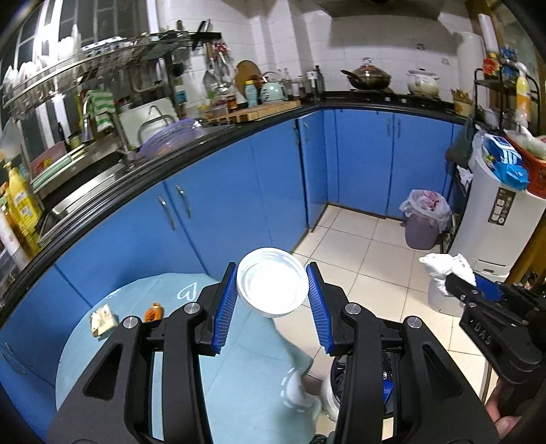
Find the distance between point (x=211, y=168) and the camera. 62.9 centimeters
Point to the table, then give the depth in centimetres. (x=239, y=393), 20.9 centimeters
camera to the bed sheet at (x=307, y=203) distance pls No bed sheet visible
